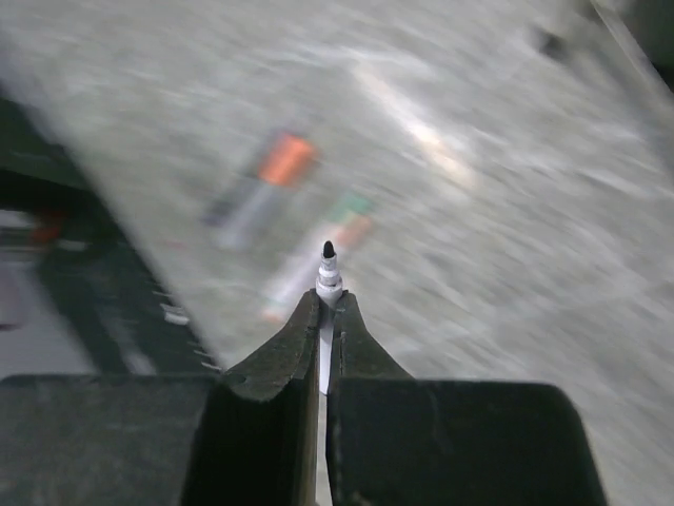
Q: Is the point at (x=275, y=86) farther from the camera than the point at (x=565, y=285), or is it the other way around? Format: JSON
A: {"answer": "point at (x=275, y=86)"}
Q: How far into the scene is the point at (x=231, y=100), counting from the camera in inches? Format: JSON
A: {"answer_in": 15.4}
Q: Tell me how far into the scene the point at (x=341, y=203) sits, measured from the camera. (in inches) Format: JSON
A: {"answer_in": 14.0}
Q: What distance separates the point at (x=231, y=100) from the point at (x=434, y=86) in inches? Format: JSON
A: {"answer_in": 7.5}
